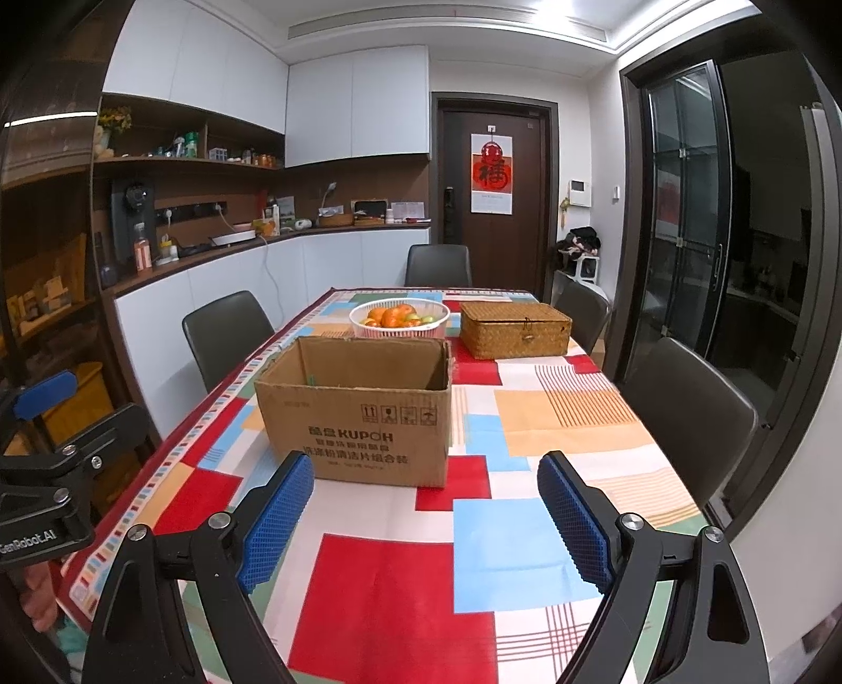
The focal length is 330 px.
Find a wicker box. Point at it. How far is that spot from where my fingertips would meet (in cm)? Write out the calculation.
Where the fingertips would meet: pixel (428, 452), depth ~ 12.9 cm
Wicker box: pixel (495, 329), depth ~ 70.5 cm
Ahead = object depth - fingertip depth = 70.5 - 12.9 = 57.6 cm
Right of the fingertips ~ 15.2 cm
Down from the fingertips ~ -11.0 cm
Distance = sqrt(ahead**2 + right**2 + down**2) = sqrt(57.6**2 + 15.2**2 + (-11.0)**2) = 60.6 cm
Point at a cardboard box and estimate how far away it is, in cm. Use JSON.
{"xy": [367, 407], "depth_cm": 33.8}
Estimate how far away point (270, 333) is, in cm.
112.7
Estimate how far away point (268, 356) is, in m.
0.73
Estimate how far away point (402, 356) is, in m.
0.47
